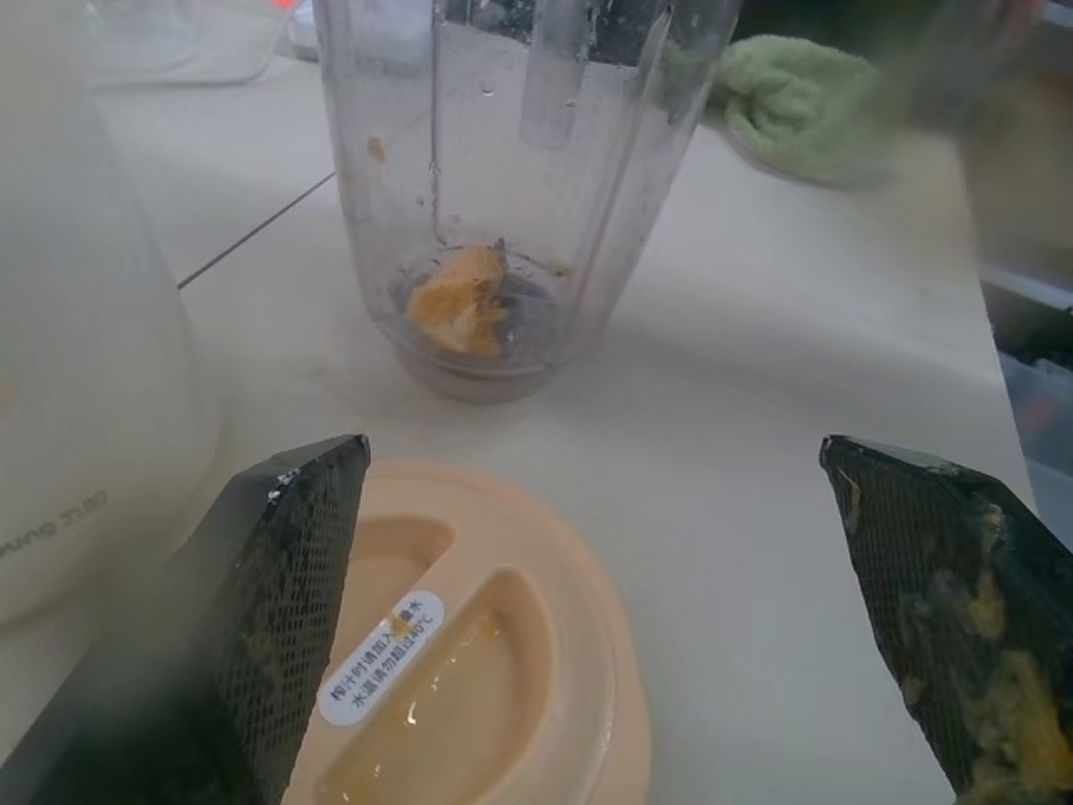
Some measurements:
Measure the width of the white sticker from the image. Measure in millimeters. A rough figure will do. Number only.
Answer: 12
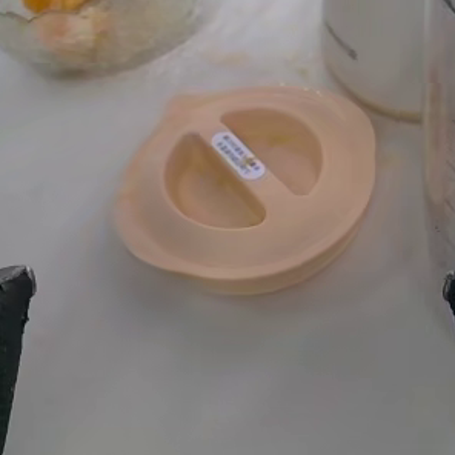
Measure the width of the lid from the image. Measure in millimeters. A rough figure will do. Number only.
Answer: 122
